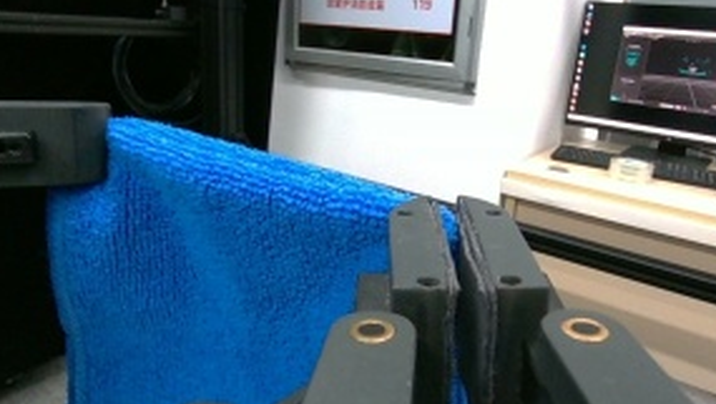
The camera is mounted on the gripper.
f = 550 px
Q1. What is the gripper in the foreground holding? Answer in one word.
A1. Towel

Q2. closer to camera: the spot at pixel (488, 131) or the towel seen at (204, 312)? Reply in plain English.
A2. Closer: the towel seen at (204, 312)

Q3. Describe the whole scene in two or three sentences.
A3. A dark gripper with two fingers pinches one upper corner of a blue towel, while a black device at the left holds the other corner so the cloth hangs between them. Behind it, a framed sign or screen is mounted on a white wall. To the right, a monitor and a keyboard sit on a light-colored desk.

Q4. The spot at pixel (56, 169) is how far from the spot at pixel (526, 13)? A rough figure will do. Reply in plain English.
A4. I get 4 feet.

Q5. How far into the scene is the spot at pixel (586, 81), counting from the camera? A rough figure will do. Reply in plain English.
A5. That's 5 feet.

